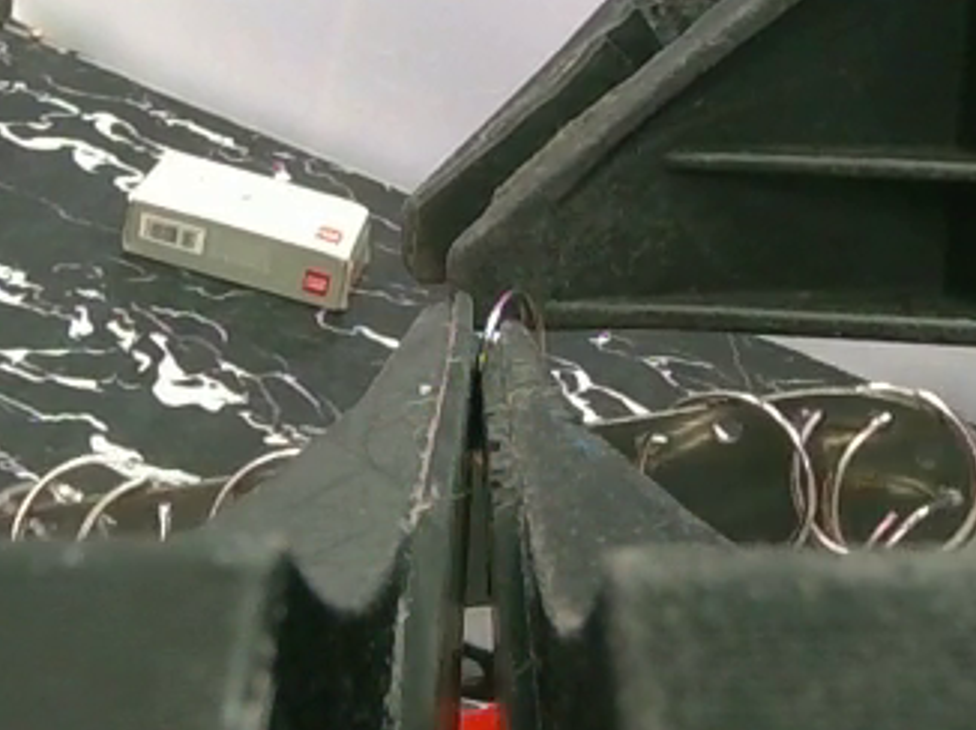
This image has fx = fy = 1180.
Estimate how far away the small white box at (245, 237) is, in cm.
62.7
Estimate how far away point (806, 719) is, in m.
0.03
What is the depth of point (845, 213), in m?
0.17
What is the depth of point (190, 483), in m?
0.46
